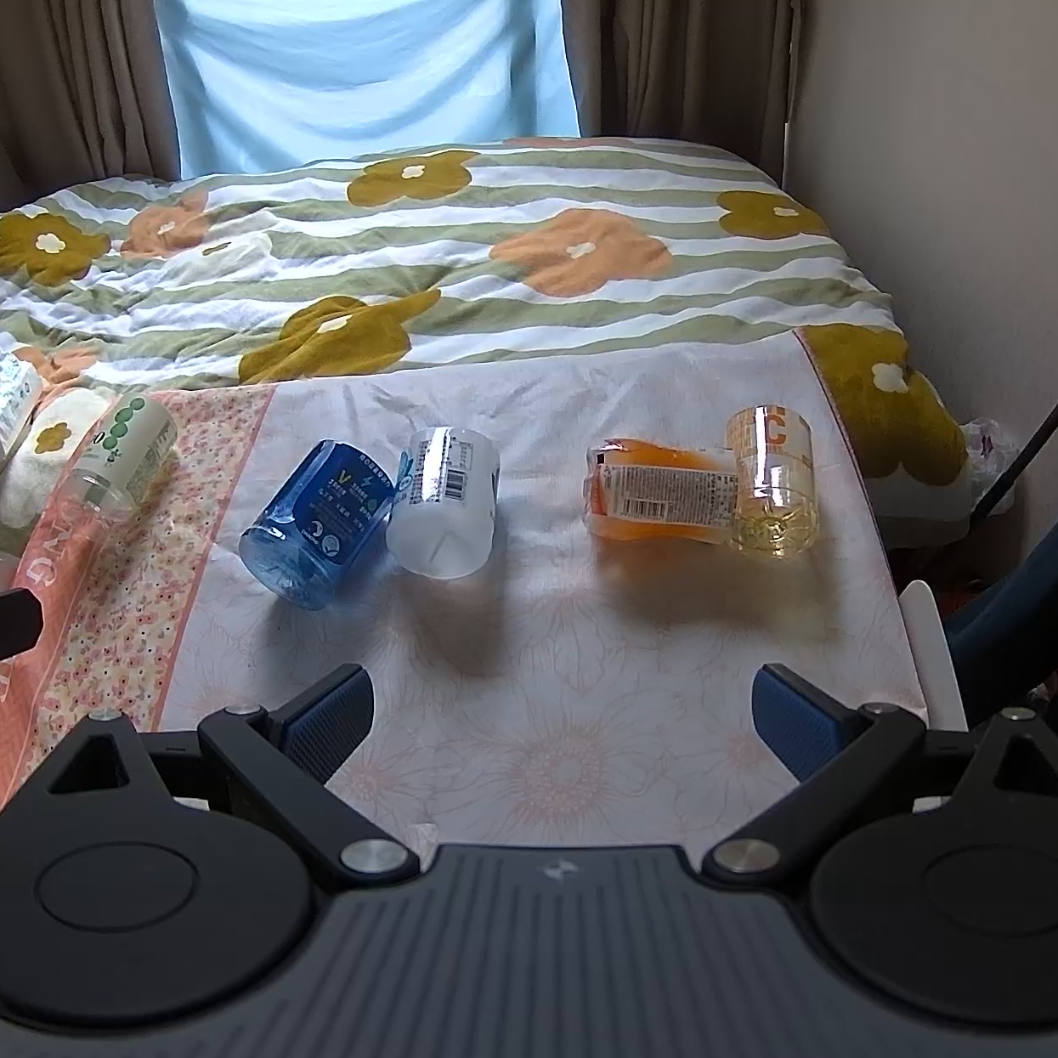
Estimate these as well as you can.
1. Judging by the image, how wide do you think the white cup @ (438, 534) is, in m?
roughly 0.056 metres
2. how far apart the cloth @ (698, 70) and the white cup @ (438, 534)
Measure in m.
roughly 1.460 metres
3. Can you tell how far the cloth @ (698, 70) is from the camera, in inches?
roughly 47.6 inches
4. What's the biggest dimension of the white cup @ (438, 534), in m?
roughly 0.088 metres
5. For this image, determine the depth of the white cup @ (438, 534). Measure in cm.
roughly 34.1 centimetres
